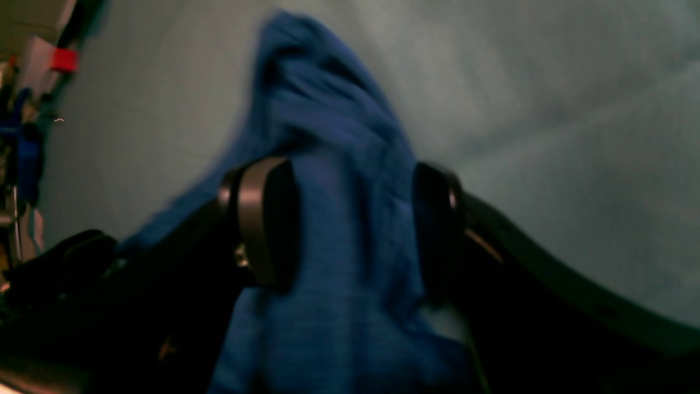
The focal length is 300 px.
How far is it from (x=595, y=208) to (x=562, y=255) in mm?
19

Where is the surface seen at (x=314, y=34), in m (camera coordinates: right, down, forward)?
(-0.019, -0.087, 0.159)

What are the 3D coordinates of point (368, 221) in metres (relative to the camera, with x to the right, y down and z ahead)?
(0.008, 0.010, 0.132)

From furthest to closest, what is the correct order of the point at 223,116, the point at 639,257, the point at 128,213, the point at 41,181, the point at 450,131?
the point at 41,181, the point at 128,213, the point at 223,116, the point at 450,131, the point at 639,257

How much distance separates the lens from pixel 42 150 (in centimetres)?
58.0

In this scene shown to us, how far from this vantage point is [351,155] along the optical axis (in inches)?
5.40

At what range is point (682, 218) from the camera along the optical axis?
0.088 metres

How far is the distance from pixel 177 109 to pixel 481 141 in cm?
25.5

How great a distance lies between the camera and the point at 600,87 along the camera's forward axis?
10.1cm

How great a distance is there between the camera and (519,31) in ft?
0.381

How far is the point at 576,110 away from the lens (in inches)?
4.11

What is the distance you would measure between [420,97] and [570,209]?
0.244 feet

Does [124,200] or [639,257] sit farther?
[124,200]

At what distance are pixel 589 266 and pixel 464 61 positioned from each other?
9.1 cm

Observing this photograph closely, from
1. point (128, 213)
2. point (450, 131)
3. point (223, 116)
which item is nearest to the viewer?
point (450, 131)

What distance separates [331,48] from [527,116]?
9.7 cm

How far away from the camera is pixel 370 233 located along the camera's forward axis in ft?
0.430

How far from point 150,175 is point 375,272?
0.265 m

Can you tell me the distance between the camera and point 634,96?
0.316ft

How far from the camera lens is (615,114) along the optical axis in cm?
9.9

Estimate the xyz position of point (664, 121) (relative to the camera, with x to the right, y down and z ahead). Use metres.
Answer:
(0.098, -0.024, 0.092)

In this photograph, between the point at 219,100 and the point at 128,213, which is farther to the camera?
the point at 128,213
